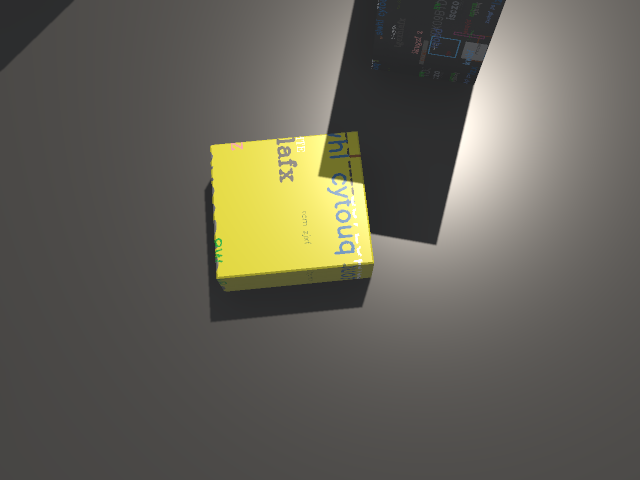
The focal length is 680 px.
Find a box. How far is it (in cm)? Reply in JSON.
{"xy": [290, 212], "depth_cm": 33.8}
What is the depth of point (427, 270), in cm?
35.6
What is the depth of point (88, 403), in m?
0.34
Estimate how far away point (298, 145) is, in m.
0.35
